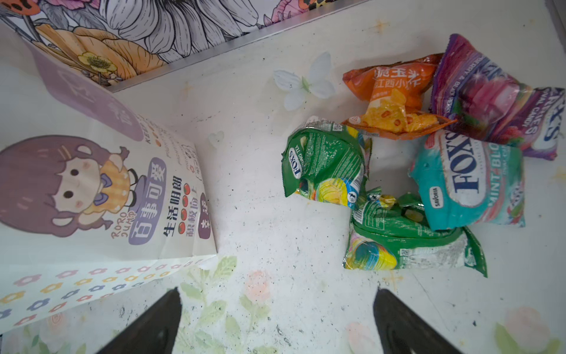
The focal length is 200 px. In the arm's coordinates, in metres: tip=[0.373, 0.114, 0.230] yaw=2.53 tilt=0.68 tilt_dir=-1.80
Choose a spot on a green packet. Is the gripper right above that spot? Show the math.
Green packet: at (325, 162)
Where the gripper would land: (316, 246)
Error right in the picture ≈ 0.020 m
Error up in the picture ≈ 0.106 m
Picture right, in the arm's axes = (cos(yaw), sin(yaw)) = (cos(2.53), sin(2.53)) = (-0.819, 0.574)
Picture up, in the arm's axes = (-sin(yaw), cos(yaw)) = (-0.574, -0.819)
Move = error right * picture right + error up * picture up = 0.020 * (-0.819, 0.574) + 0.106 * (-0.574, -0.819) = (-0.077, -0.075) m
Target = tip + move = (0.373, 0.114) + (-0.077, -0.075) = (0.296, 0.039) m
Length of the move = sqrt((-0.077)^2 + (-0.075)^2) = 0.107 m
Lined up (within 0.02 m)? 0.107 >= 0.02, so no
